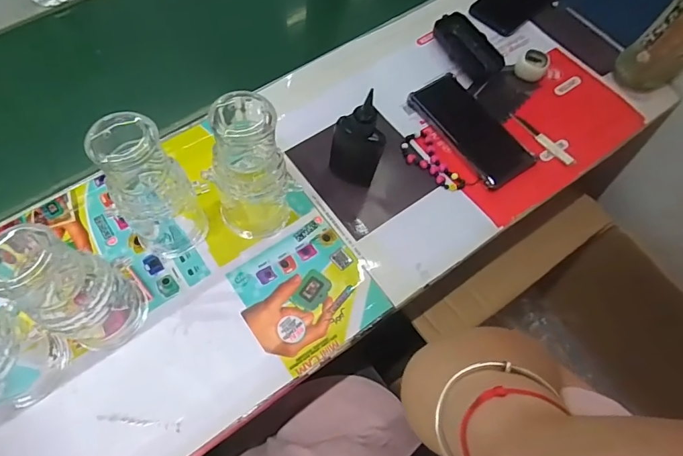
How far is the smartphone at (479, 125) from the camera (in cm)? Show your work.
Edge pixels: (424, 86), (514, 178)
Physical size across the line of sight ≈ 16.5 cm
Size in pixels = √((514 − 424)² + (178 − 86)²) = 129 px
Focal length ≈ 420 px
Distance = focal length × physical size / size in pixels = 420 × 16.5 / 129 = 53.7 cm
